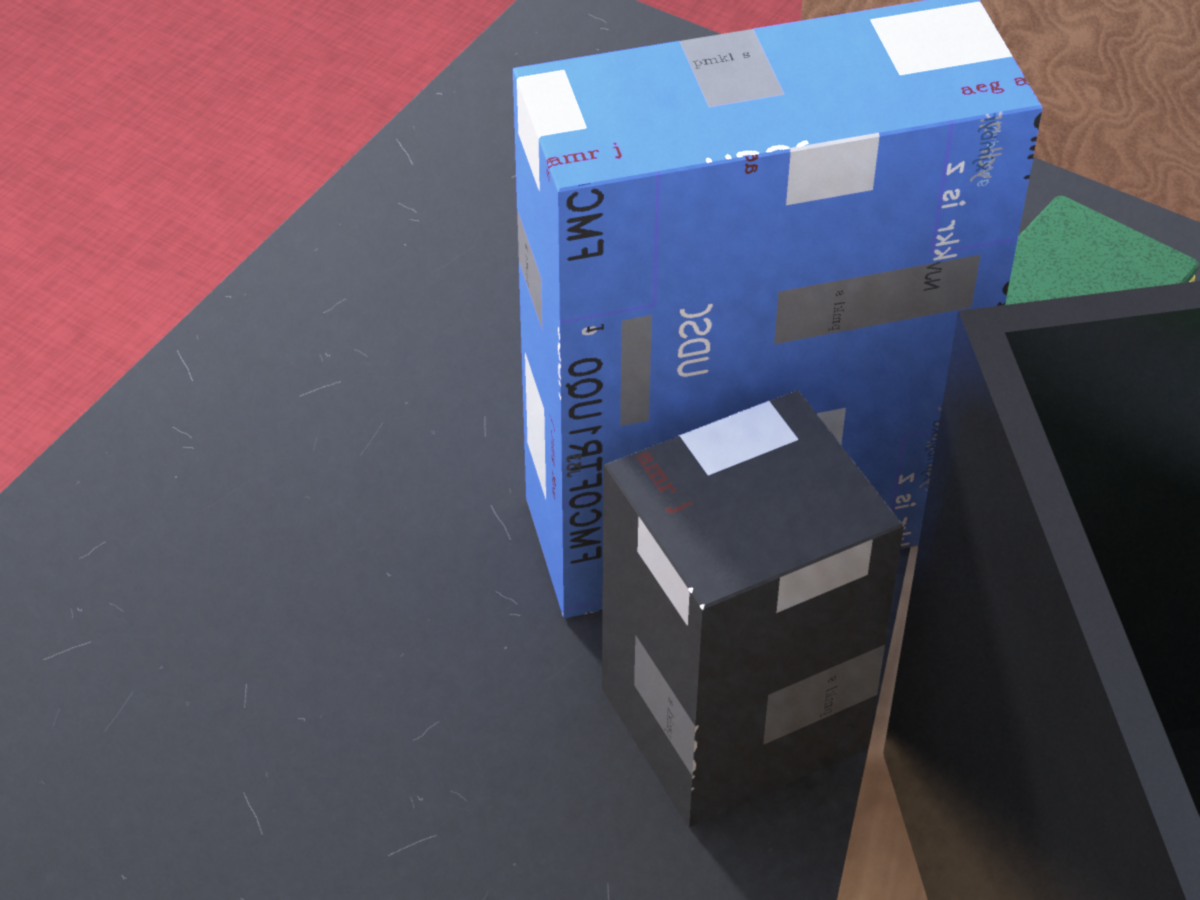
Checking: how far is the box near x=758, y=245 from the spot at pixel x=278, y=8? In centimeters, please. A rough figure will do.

144 cm

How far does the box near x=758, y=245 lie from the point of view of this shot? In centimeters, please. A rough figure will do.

73 cm

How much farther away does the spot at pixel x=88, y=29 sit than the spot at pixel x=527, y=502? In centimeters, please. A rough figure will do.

118 cm

